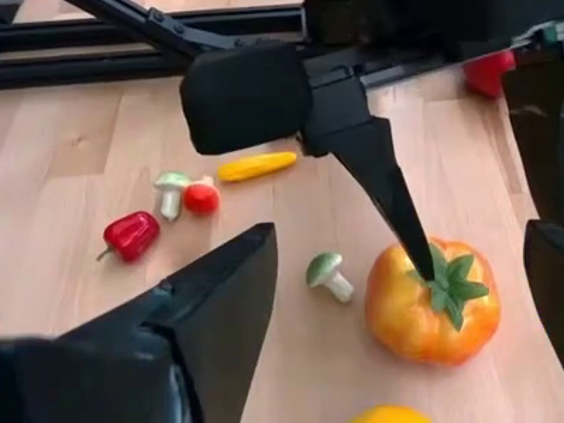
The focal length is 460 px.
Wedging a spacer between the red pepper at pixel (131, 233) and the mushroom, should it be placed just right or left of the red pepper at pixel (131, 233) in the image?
right
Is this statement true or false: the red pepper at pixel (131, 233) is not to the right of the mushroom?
true
